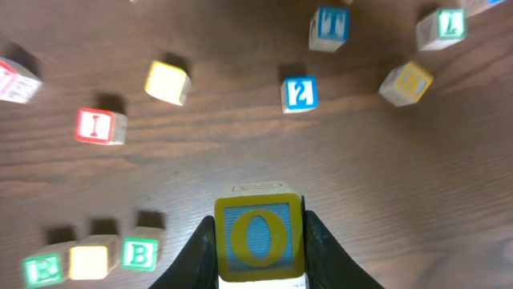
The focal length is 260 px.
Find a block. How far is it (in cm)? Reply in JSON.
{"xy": [100, 129], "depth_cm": 23.6}
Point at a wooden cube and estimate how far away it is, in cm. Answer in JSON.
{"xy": [94, 254], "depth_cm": 23.8}
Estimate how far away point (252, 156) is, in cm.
27.7
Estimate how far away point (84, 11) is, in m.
0.26
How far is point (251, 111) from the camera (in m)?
0.28
